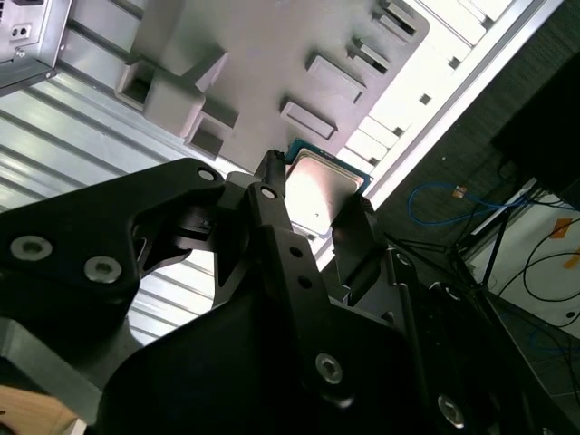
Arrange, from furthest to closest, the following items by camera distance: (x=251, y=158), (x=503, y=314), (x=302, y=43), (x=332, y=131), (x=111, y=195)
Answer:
(x=503, y=314), (x=251, y=158), (x=332, y=131), (x=302, y=43), (x=111, y=195)

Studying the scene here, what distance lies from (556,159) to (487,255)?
0.44 meters

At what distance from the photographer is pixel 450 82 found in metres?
0.34

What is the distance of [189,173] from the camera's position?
10.6cm

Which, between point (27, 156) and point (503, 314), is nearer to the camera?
point (27, 156)

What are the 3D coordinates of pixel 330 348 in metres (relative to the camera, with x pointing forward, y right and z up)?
(0.069, 0.008, -0.026)

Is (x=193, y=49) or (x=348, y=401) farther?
(x=193, y=49)

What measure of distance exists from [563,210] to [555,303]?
0.49 meters

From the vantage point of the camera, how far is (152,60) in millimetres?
325

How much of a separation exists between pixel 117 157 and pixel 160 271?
6.39 inches

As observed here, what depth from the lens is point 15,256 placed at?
6.0 centimetres

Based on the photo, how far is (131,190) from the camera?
8.8 cm

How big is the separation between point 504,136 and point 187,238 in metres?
1.40

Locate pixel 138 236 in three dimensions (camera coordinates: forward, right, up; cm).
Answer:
(8.7, -3.7, -0.5)

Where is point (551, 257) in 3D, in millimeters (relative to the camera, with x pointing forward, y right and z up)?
(1354, 1001, -161)

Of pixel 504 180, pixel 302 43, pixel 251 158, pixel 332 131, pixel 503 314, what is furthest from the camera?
pixel 503 314

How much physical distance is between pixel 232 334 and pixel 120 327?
0.070ft

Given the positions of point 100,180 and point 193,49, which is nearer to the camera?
point 193,49

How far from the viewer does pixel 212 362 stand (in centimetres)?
6.4

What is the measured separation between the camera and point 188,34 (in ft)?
1.03

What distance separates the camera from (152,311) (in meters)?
0.51

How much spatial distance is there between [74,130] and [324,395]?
39.9 centimetres

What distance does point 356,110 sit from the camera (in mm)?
349
